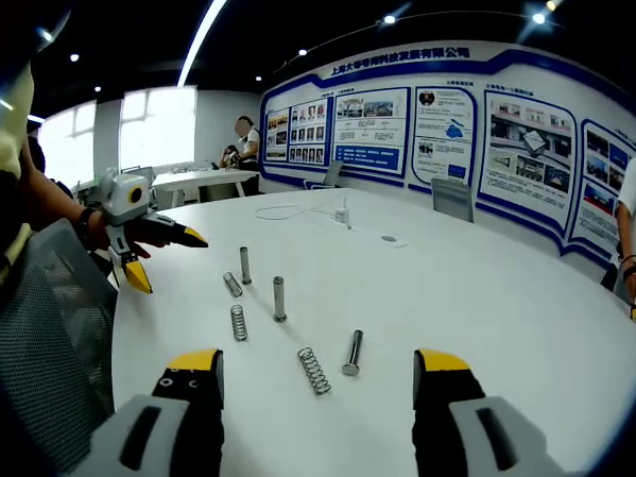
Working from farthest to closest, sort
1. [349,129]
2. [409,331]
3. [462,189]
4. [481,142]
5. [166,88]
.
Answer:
[166,88] → [349,129] → [481,142] → [462,189] → [409,331]

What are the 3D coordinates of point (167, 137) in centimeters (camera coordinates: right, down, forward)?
(-295.0, -201.4, 333.4)

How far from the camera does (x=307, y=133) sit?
3333 mm

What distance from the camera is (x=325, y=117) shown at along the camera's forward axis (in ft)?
9.699

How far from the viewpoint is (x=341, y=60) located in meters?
2.456

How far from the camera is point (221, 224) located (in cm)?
59.4

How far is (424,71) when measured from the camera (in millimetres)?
1686

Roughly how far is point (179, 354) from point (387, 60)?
3050 millimetres

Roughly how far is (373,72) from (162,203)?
10.232 feet

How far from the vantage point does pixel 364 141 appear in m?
2.551

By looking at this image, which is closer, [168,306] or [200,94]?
[168,306]

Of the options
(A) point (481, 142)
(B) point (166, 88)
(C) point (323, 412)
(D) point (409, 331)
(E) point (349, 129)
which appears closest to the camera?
(C) point (323, 412)

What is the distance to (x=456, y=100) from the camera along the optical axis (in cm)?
155.1

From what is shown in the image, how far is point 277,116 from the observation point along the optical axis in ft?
12.883

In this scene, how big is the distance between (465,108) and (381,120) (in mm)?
1019

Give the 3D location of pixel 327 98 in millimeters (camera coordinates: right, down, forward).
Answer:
(137, -2072, 2836)

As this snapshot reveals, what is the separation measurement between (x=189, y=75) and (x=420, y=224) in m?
4.846

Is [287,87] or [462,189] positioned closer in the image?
[462,189]

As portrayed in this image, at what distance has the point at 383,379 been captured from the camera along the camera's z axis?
7.15 inches

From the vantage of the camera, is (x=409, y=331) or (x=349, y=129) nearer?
(x=409, y=331)

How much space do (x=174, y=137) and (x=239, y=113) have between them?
4.939ft

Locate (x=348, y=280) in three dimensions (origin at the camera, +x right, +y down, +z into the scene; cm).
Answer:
(5.0, 7.0, 36.0)

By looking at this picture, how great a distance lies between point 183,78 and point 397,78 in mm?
3618
